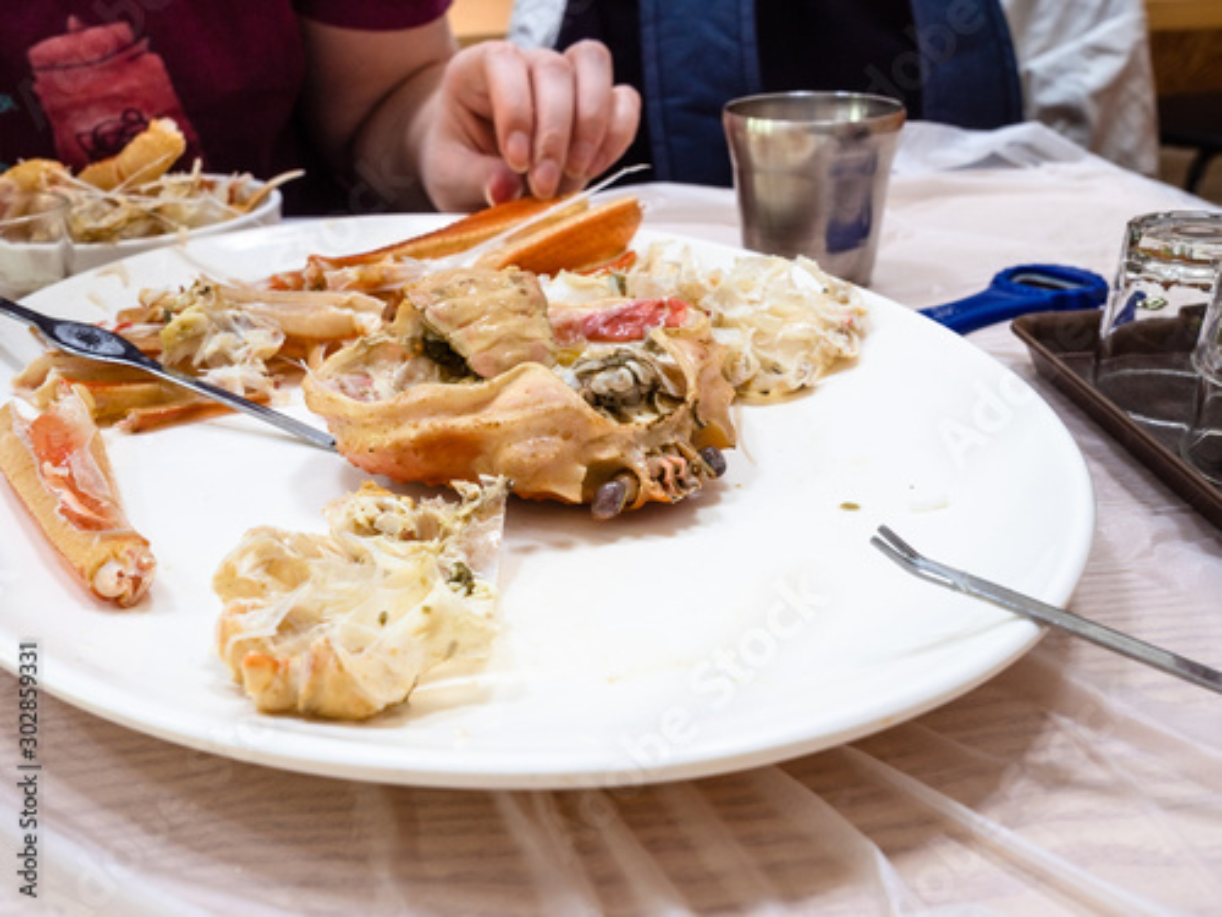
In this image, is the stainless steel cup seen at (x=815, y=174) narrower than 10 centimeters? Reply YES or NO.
YES
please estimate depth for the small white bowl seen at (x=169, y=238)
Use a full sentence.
Seen from the camera, the small white bowl seen at (x=169, y=238) lies at a depth of 67.9 centimeters.
